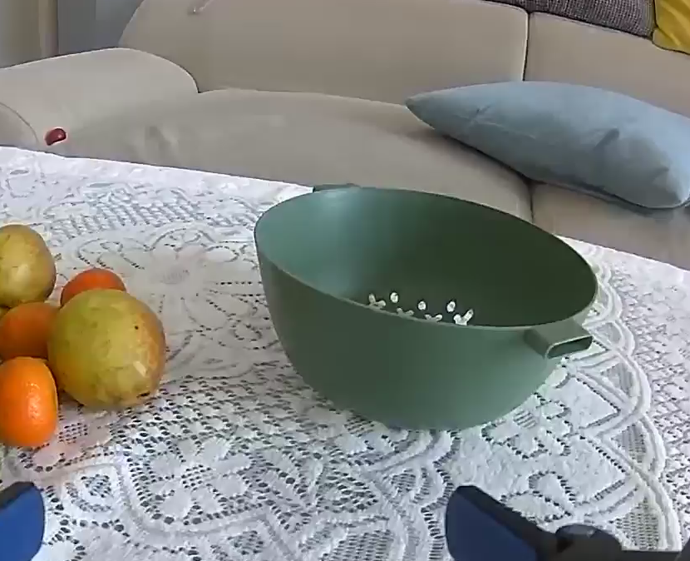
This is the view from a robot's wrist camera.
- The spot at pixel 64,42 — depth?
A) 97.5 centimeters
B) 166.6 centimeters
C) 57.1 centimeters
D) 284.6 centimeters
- D
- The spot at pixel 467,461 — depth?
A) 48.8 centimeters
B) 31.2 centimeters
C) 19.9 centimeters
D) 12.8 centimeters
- B
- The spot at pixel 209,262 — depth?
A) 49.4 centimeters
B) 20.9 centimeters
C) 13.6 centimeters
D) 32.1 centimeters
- A
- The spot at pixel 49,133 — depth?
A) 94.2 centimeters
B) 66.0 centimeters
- A
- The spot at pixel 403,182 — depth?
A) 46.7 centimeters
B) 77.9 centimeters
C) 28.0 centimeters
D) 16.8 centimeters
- B
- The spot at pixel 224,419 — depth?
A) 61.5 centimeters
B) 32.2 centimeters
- B
